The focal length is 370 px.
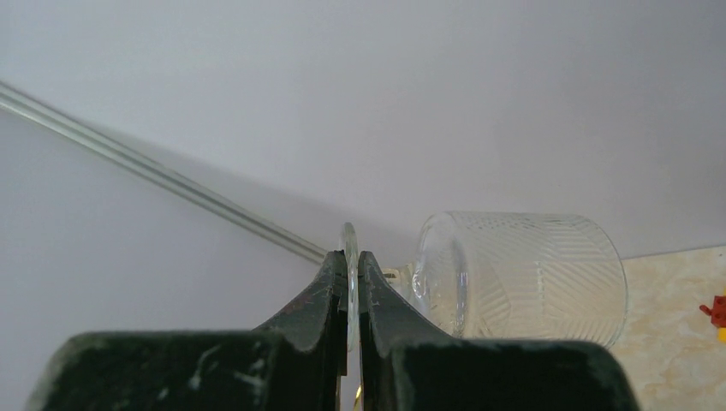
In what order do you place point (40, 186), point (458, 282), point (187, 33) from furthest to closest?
1. point (40, 186)
2. point (187, 33)
3. point (458, 282)

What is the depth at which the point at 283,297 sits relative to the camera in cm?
80.7

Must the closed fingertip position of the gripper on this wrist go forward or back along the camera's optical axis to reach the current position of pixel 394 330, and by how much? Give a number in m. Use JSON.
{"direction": "back", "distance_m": 0.075}

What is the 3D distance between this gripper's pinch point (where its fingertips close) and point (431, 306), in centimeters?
3.8

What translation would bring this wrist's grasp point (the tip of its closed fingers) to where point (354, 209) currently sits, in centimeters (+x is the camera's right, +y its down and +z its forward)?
(-1.2, -1.8, 50.9)

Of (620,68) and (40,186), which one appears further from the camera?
(40,186)

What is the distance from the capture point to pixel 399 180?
0.540 metres

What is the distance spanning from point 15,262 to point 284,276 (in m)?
0.455

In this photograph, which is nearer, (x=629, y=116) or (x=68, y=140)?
(x=629, y=116)

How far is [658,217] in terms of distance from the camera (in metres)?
0.445

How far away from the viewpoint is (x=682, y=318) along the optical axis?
17.40 inches

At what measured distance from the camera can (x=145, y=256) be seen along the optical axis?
2.263ft

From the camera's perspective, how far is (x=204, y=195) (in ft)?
2.478

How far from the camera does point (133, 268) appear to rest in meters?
0.673

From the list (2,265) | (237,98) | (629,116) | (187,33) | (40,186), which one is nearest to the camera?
(629,116)

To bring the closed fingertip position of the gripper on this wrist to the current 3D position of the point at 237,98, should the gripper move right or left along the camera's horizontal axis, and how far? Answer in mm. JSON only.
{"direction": "left", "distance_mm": 160}

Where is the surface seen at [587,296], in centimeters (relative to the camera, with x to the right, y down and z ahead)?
(8.9, 3.5, 14.6)

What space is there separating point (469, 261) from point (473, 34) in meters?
0.256

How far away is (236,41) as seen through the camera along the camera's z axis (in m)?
0.402

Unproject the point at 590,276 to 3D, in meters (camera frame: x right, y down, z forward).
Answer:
(0.090, 0.027, 0.146)

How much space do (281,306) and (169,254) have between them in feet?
0.814

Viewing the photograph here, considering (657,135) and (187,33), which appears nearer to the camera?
(657,135)

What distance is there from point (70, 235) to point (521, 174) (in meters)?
0.735

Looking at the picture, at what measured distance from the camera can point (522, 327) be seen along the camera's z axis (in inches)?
5.65

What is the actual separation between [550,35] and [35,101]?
0.802 meters

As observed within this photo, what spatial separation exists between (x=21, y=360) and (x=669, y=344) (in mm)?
908

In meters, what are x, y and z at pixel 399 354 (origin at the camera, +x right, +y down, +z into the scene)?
(0.003, 0.013, 0.034)
